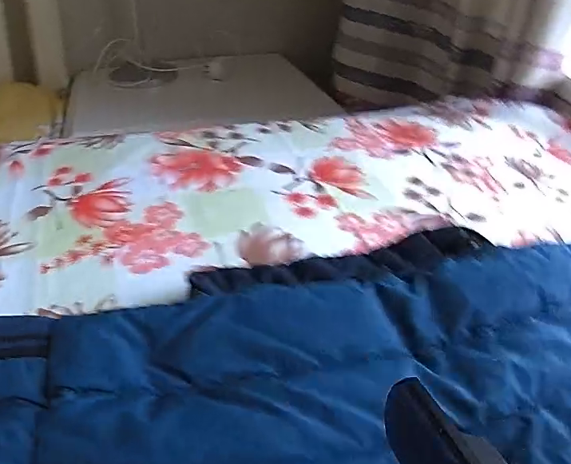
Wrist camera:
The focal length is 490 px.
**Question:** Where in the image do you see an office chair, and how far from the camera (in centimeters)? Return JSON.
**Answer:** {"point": null, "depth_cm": null}

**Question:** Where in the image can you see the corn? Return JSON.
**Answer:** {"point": null}

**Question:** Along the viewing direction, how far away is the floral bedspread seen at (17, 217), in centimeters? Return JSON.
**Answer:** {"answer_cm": 34.1}

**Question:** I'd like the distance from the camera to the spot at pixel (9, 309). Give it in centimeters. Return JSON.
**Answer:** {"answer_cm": 26.8}

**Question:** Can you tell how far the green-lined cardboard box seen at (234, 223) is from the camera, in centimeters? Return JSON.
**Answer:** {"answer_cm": null}

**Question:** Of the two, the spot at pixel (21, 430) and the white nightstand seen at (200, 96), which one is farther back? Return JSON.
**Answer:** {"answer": "white nightstand seen at (200, 96)"}

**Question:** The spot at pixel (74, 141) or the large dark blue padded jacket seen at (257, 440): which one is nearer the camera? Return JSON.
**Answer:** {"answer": "large dark blue padded jacket seen at (257, 440)"}

